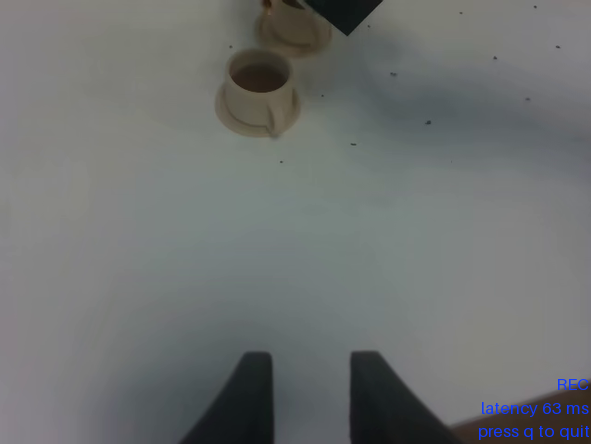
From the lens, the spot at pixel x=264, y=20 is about 12.5 in away.
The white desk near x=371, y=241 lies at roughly 10.2 in from the camera.
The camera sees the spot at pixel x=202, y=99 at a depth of 11.8 in.
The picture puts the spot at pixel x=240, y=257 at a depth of 10.0 in.
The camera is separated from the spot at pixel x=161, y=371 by 8.9 in.
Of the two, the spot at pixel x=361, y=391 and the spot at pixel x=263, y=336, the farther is the spot at pixel x=263, y=336.
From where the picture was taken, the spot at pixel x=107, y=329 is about 9.2 in away.
